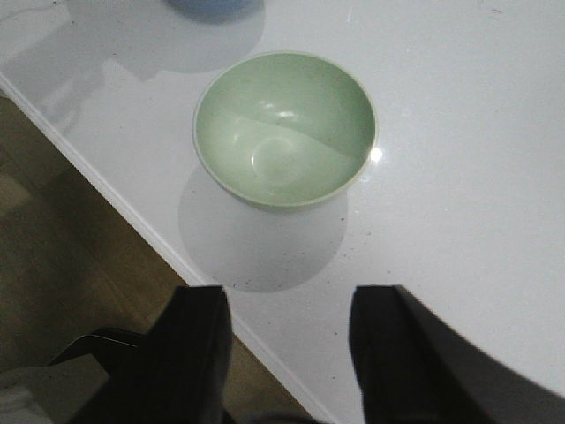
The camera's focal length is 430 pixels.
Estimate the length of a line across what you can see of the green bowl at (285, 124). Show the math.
Physical span: about 12.8 cm
Edges: (193, 129), (375, 129)
Span in the image = 375 - 193 = 182 px
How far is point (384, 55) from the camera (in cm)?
42.3
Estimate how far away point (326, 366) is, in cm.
30.4
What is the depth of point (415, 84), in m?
0.408
